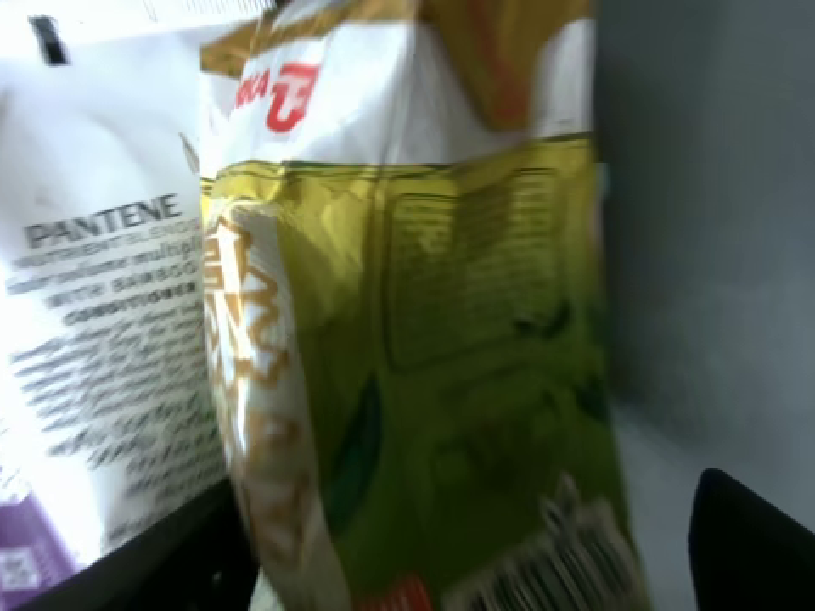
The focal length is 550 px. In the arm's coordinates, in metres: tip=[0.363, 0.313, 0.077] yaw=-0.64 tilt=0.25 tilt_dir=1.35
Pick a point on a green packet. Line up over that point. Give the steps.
Green packet: pixel (438, 450)
Spot straight below the gripper: (464, 502)
Gap right in the picture ≈ -0.002 m
Gap up in the picture ≈ 0.017 m
Picture right, in the arm's axes = (cos(yaw), sin(yaw)) = (cos(-0.64), sin(-0.64)) = (0.802, -0.597)
Picture up, in the arm's axes = (-sin(yaw), cos(yaw)) = (0.597, 0.802)
Move = gap right × picture right + gap up × picture up = -0.002 × (0.802, -0.597) + 0.017 × (0.597, 0.802) = (0.009, 0.015) m
Goal = tip + move = (0.363, 0.313) + (0.009, 0.015) = (0.372, 0.328) m
Distance to move = √(0.009² + 0.015²) = 0.017 m
Lined up before moving (within 0.02 m)? 0.017 < 0.02, so yes
